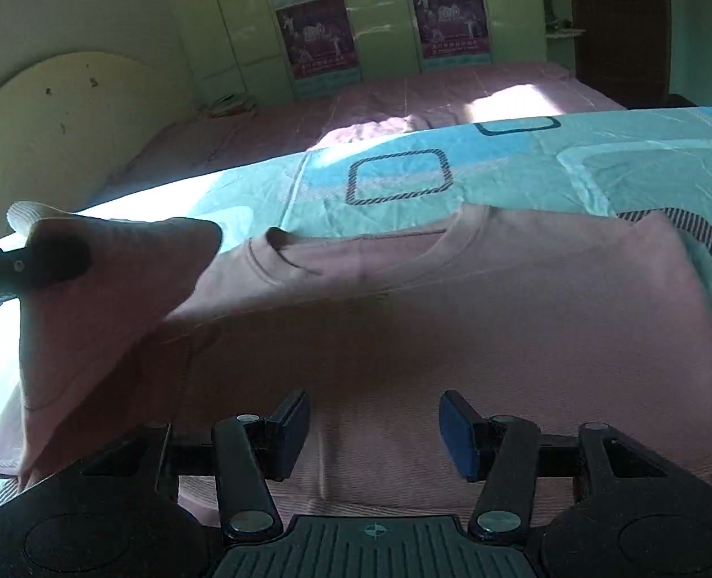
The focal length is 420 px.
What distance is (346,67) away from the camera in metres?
2.22

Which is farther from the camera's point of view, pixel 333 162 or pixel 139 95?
pixel 139 95

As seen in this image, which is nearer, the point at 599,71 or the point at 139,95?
the point at 139,95

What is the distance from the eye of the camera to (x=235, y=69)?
2251mm

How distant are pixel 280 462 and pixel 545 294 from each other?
21.5 centimetres

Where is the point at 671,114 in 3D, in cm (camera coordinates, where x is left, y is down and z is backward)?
(-43.2, -24.6, -42.5)

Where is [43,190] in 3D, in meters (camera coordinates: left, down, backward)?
(1.111, -0.353, -1.162)

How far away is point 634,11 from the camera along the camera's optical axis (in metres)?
2.03

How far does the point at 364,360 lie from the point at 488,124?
0.39 m

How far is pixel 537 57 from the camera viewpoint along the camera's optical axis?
6.767ft

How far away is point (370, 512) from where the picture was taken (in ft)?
0.58

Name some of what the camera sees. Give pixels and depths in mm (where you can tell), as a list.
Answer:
- sleeve (94, 315)
- pink cover (432, 95): 1413 mm
- pink sweater (489, 315): 254 mm
- cream headboard (54, 135): 1202 mm
- dark door (624, 5): 2021 mm
- blue patterned bedsheet (658, 174): 327 mm

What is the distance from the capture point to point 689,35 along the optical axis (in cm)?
193.0

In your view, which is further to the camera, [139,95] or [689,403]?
[139,95]

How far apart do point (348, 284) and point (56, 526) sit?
0.27m

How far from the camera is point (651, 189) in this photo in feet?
1.02

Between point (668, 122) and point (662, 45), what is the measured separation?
9.940 ft

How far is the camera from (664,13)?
1.97m
